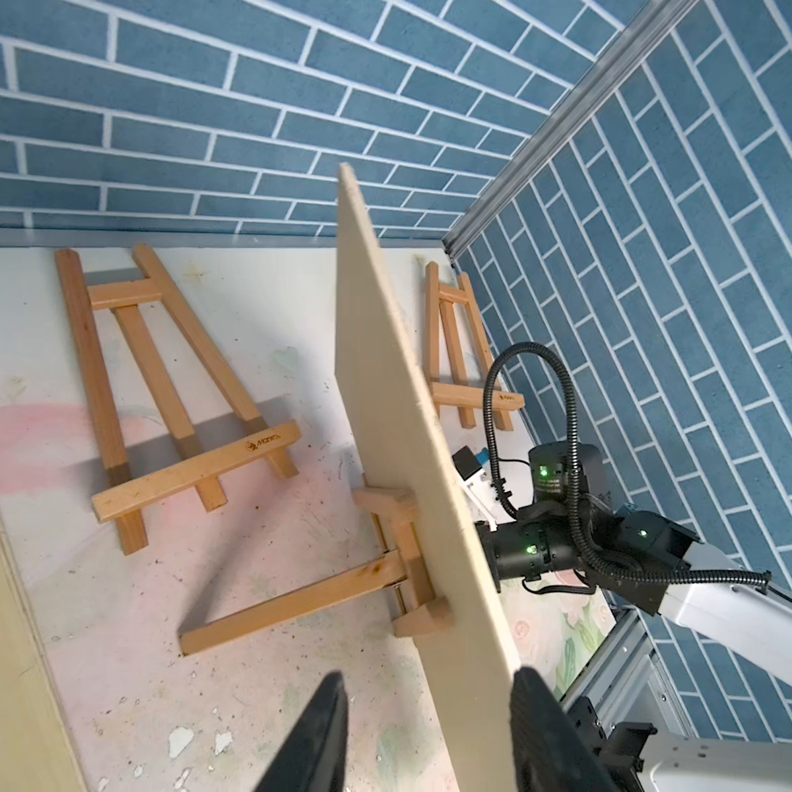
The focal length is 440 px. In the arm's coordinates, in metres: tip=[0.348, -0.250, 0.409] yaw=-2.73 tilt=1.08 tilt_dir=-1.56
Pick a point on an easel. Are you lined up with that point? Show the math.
Easel: pixel (407, 549)
Where the gripper would land, going straight down: (156, 671)
Offset right in the image ≈ 0.121 m
Offset up in the image ≈ 0.075 m
Image right, in the arm's axes = (cos(yaw), sin(yaw)) = (cos(-2.73), sin(-2.73)) = (-0.916, -0.400)
Image up, in the arm's axes = (-sin(yaw), cos(yaw)) = (0.400, -0.916)
Move = offset right × image right + offset up × image up = 0.121 × (-0.916, -0.400) + 0.075 × (0.400, -0.916) = (-0.081, -0.117) m
Goal = tip + move = (0.348, -0.250) + (-0.081, -0.117) = (0.267, -0.367) m
Distance to move = √((-0.081)² + (-0.117)²) = 0.142 m
Lined up (within 0.02 m)? 0.142 ≥ 0.02, so no
